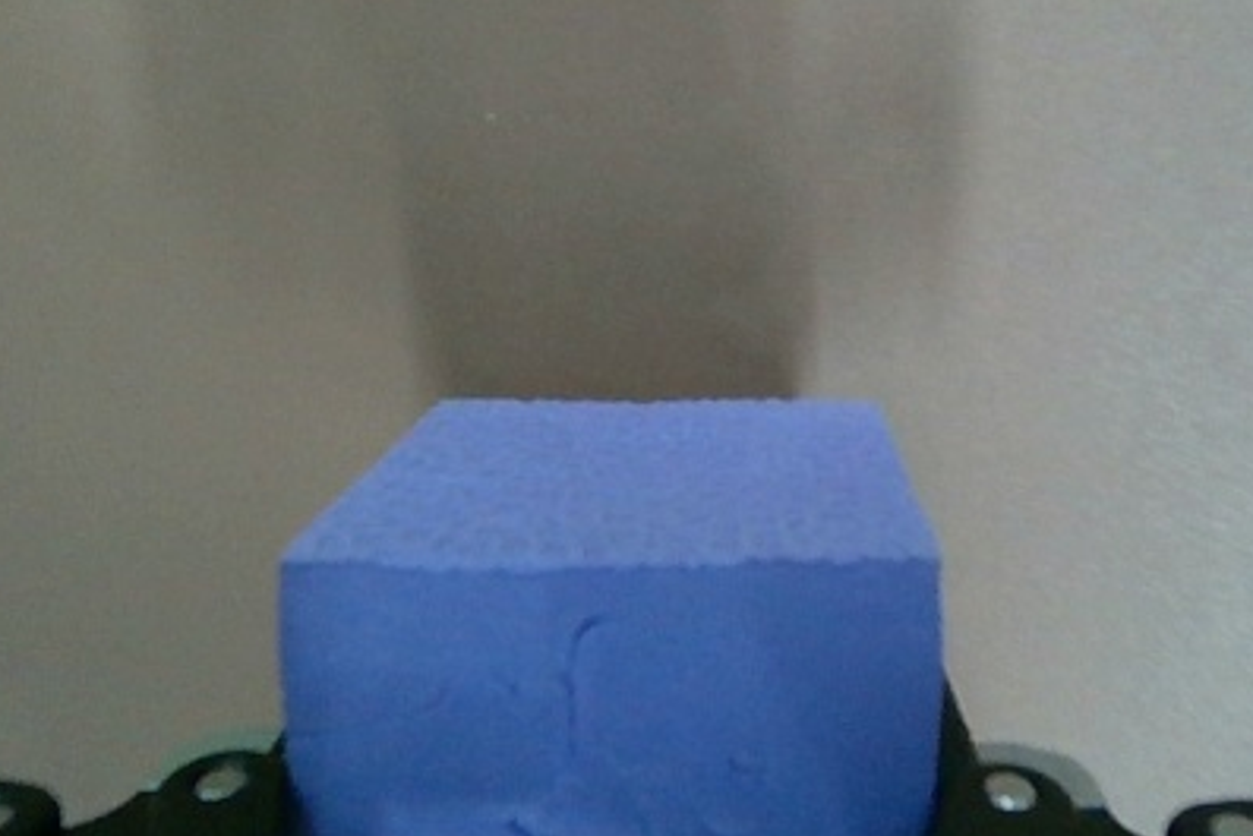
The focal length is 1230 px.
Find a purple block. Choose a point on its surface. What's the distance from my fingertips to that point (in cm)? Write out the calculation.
Where the fingertips would meet: pixel (649, 712), depth ~ 16.4 cm
Purple block: pixel (613, 648), depth ~ 10.8 cm
Ahead = object depth - fingertip depth = 10.8 - 16.4 = -5.6 cm
Right of the fingertips ~ 0.0 cm
Down from the fingertips ~ -2.7 cm
Distance = sqrt(ahead**2 + right**2 + down**2) = sqrt((-5.6)**2 + 0.0**2 + (-2.7)**2) = 6.2 cm
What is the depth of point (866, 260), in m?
0.216
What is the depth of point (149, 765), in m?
0.271
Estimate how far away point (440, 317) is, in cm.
23.5
